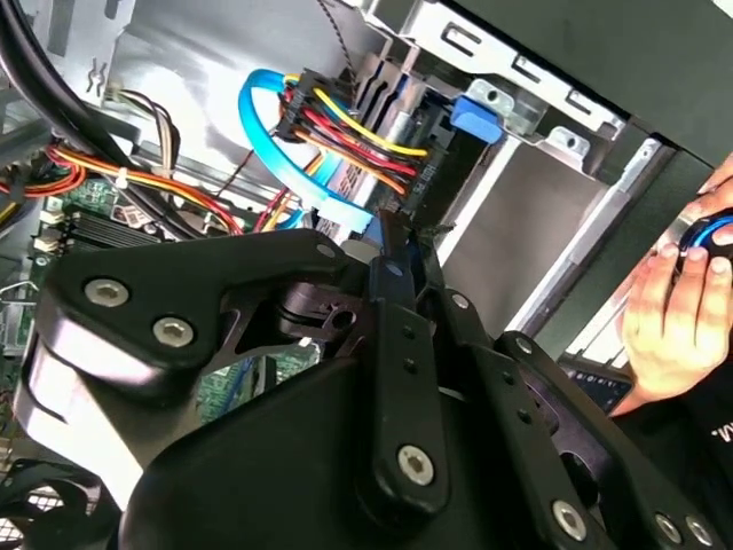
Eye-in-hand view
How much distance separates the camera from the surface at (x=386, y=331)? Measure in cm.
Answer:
About 8.9cm.
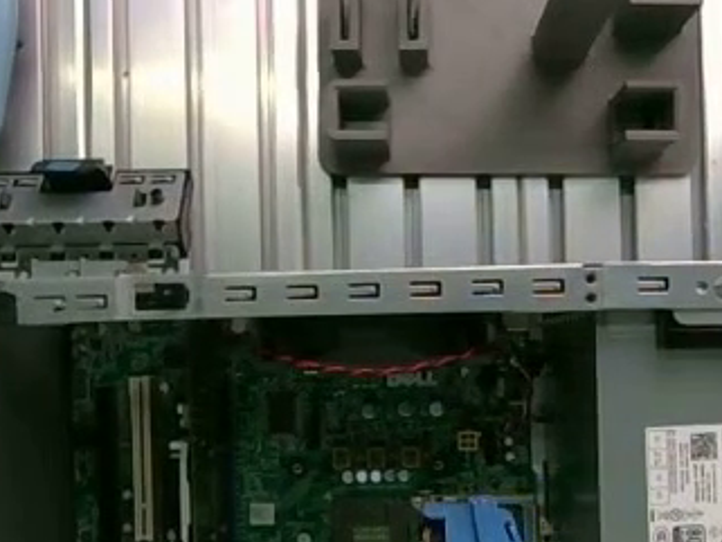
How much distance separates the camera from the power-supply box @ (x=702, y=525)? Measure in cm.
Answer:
About 31.7cm.
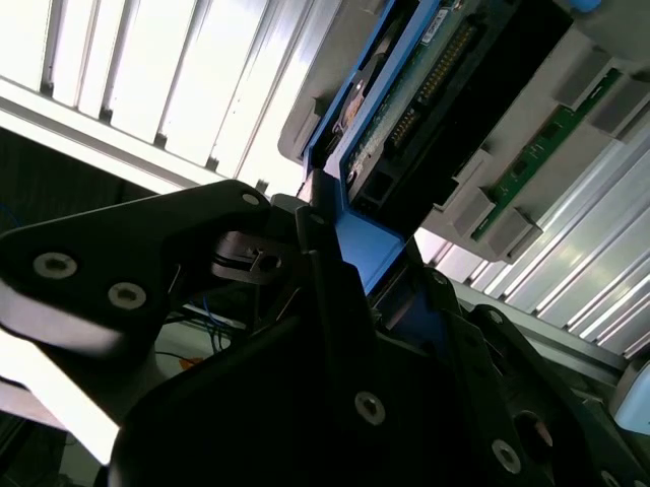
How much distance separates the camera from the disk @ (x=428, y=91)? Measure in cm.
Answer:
About 10.8cm.
